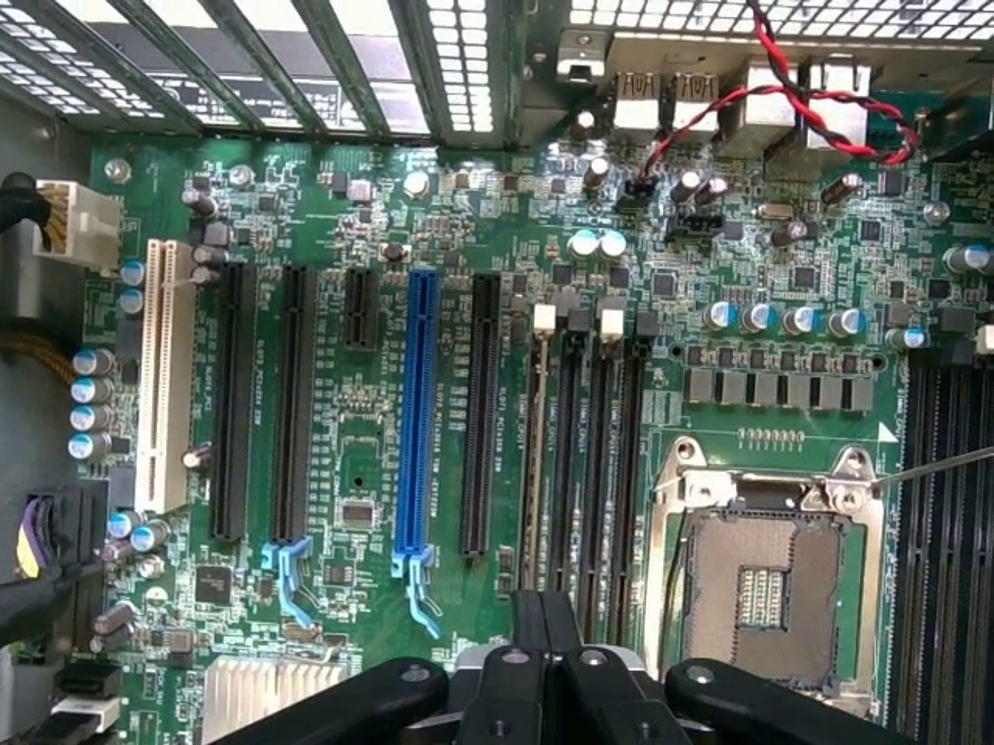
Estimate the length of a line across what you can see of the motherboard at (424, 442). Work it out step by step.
Actual span: about 27.3 cm
Opposite edges: (73, 441), (901, 444)
Apparent span = sqrt((901 - 73)^2 + (444 - 441)^2) = 828 px
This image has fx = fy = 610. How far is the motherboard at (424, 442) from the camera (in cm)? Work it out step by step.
Depth = focal length * actual span / apparent span = 610 * 27.3 / 828 = 20.1 cm
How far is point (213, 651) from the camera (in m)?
0.206
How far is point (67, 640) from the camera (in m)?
0.191
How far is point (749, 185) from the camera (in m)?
0.203
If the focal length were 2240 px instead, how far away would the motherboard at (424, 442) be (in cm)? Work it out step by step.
Depth = focal length * actual span / apparent span = 2240 * 27.3 / 828 = 73.9 cm
